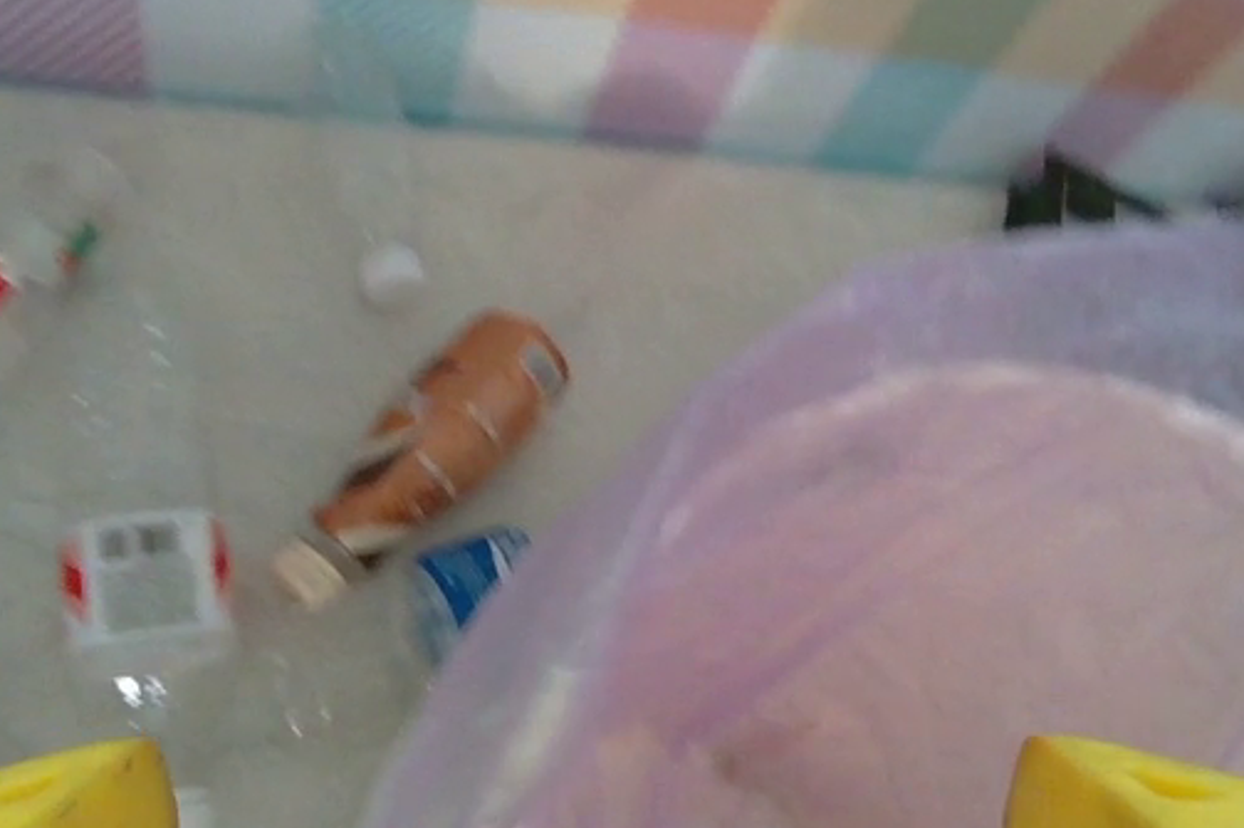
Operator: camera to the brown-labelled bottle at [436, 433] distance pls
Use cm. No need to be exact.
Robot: Approx. 43 centimetres
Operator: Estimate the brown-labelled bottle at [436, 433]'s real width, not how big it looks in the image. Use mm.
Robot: Approx. 52 millimetres
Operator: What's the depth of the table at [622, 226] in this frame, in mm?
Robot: Approx. 594 millimetres
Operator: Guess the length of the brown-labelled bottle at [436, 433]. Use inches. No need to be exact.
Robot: Approx. 6 inches
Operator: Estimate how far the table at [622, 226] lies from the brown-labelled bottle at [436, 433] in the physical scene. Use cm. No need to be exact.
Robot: Approx. 22 centimetres
